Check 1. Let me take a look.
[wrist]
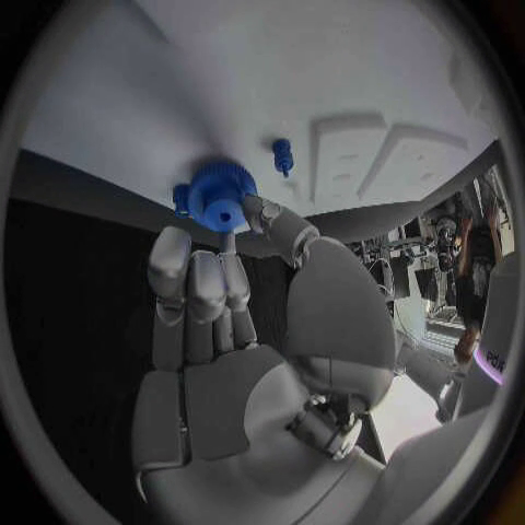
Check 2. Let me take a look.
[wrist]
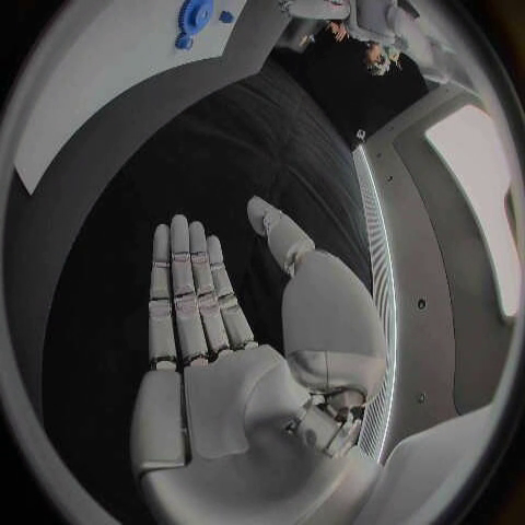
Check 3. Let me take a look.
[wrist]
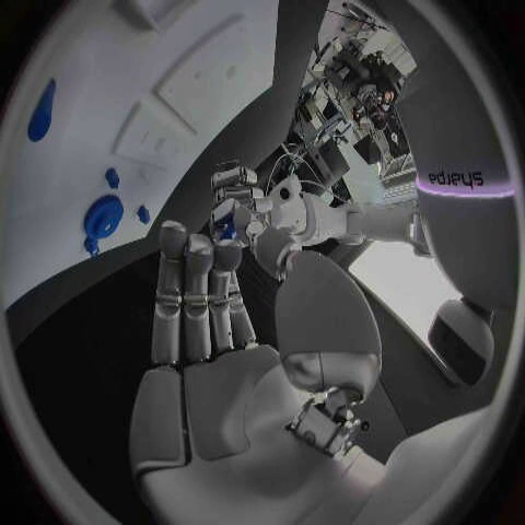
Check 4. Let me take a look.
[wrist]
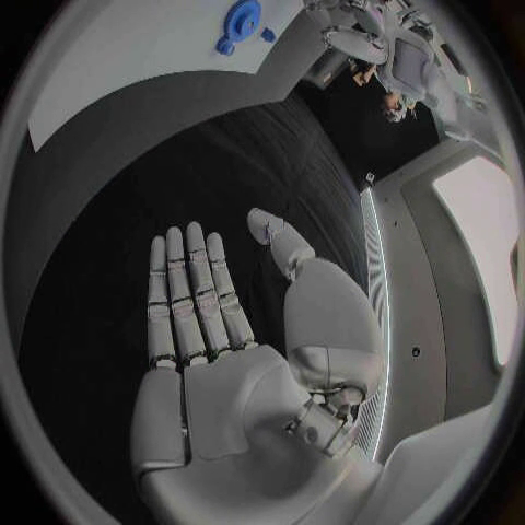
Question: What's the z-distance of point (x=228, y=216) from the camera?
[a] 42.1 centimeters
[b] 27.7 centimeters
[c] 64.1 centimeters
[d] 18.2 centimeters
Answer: [c]

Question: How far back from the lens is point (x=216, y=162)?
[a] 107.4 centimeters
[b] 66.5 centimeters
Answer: [b]

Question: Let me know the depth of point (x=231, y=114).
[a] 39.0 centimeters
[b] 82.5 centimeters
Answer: [b]

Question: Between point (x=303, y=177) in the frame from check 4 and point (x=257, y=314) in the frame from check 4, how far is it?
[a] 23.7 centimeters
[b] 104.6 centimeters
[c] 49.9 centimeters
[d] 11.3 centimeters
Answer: [b]

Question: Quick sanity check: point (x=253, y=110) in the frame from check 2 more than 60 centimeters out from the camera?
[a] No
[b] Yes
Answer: [b]

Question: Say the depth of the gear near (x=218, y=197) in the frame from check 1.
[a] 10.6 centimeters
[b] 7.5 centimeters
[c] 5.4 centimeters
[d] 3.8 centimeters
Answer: [a]

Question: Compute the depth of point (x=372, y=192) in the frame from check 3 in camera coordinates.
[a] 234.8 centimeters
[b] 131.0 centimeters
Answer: [a]

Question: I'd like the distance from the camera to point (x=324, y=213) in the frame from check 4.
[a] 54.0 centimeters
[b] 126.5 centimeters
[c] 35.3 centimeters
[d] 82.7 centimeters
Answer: [b]

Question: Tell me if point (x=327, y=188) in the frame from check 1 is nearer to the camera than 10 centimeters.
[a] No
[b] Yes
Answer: [a]

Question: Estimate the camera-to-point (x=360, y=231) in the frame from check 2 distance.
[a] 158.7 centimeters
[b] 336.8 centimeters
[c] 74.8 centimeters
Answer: [a]

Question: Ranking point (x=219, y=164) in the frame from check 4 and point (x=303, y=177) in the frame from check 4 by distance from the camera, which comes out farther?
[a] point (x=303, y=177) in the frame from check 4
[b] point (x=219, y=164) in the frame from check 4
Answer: [a]

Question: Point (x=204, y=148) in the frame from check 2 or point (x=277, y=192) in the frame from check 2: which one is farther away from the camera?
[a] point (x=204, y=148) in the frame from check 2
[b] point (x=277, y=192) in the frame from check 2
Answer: [b]

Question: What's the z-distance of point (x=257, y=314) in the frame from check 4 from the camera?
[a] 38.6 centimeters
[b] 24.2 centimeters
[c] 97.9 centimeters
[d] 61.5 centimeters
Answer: [d]

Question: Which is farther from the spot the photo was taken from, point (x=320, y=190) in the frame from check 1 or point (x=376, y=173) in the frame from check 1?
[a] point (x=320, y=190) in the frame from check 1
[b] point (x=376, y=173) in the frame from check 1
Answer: [a]

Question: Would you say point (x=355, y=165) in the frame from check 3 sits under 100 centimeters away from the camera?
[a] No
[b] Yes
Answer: [a]

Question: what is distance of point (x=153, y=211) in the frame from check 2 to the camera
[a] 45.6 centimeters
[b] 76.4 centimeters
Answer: [a]

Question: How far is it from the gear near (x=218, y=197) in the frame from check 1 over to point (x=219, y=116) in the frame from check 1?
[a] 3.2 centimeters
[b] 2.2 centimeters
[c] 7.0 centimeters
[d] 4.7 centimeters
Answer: [d]

